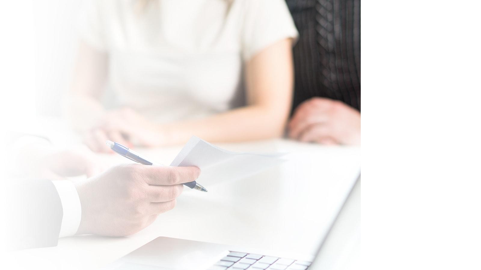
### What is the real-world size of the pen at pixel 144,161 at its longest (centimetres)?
13 cm

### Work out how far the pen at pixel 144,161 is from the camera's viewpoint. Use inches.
24 in

